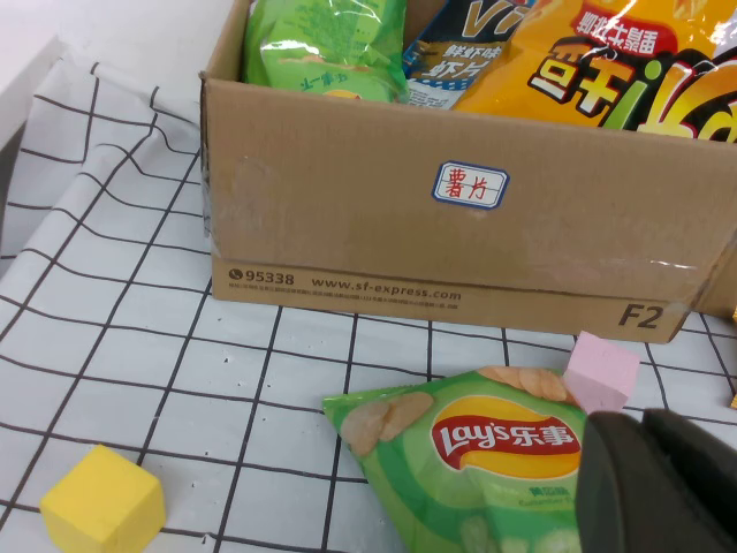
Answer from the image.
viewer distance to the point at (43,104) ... 0.553 meters.
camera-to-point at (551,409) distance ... 0.380 meters.
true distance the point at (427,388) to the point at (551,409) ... 0.067 meters.
